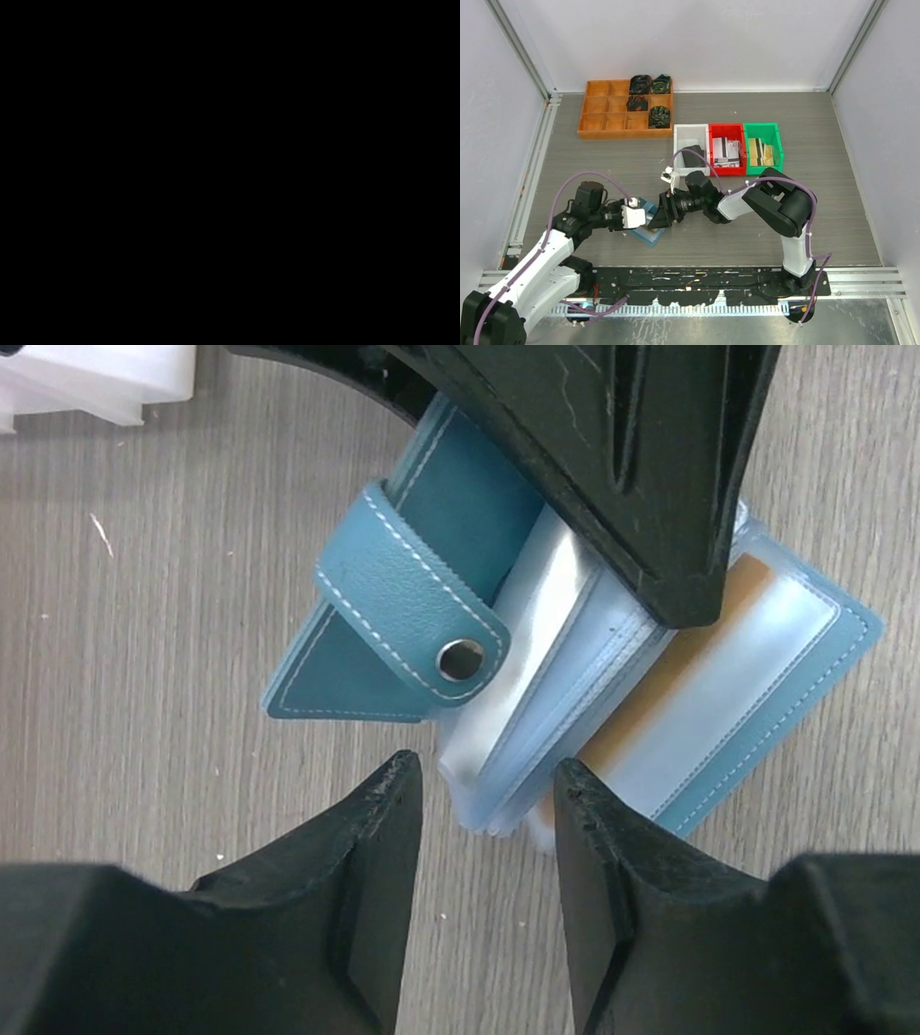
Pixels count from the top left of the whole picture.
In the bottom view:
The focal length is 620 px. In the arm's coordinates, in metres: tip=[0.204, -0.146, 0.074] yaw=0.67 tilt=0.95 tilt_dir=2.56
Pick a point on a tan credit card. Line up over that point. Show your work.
Tan credit card: pixel (699, 668)
Spot straight below the gripper: (485, 768)
Offset right in the image: about 0.049 m
Offset up in the image: about 0.023 m
Image right, in the arm's axes = (cos(yaw), sin(yaw)) = (cos(0.67), sin(0.67)) = (0.784, 0.621)
Image up, in the arm's axes = (-sin(yaw), cos(yaw)) = (-0.621, 0.784)
Move = offset right * image right + offset up * image up = 0.049 * (0.784, 0.621) + 0.023 * (-0.621, 0.784) = (0.024, 0.048) m
Target = tip + move = (0.204, -0.146) + (0.024, 0.048) = (0.228, -0.098) m
Length of the move = sqrt(0.024^2 + 0.048^2) = 0.054 m
Lined up already (within 0.02 m)? 0.054 >= 0.02, so no
